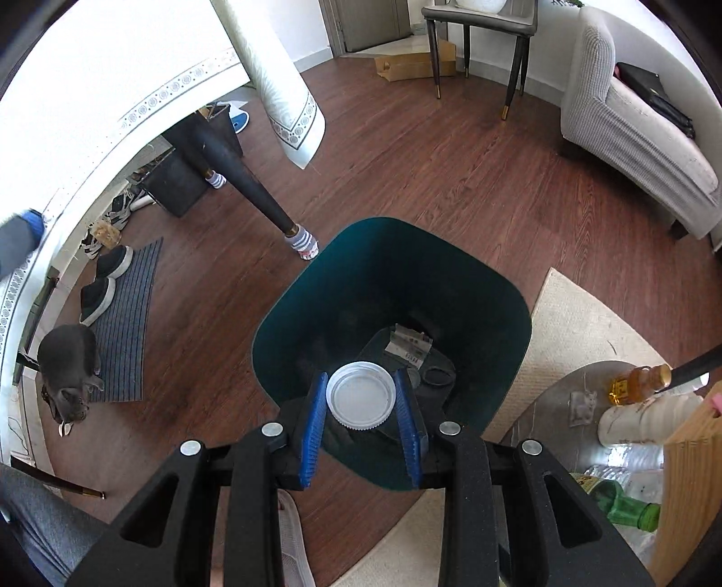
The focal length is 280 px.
Depth-wise, which is further back, point x=543, y=261 or point x=330, y=269? Return JSON. -> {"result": "point x=543, y=261"}
camera to point x=170, y=364 distance pls
I need it in centimetres. Return JSON. -> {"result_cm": 57.6}
Please compute the straight-line distance between point x=401, y=377 and point x=419, y=276. I need it in centimetres. Return JSON. -> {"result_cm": 25.5}
Taking depth into account, what's the distance between point x=566, y=131 and point x=543, y=261, in centimetres? Return JSON. -> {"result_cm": 49.7}
What's the distance between point x=170, y=364 and point x=330, y=269, in centimetres? Return JSON. -> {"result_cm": 56.2}
Out of point x=419, y=276 and point x=566, y=131, which one is the farther away? Return JSON. -> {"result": "point x=566, y=131"}
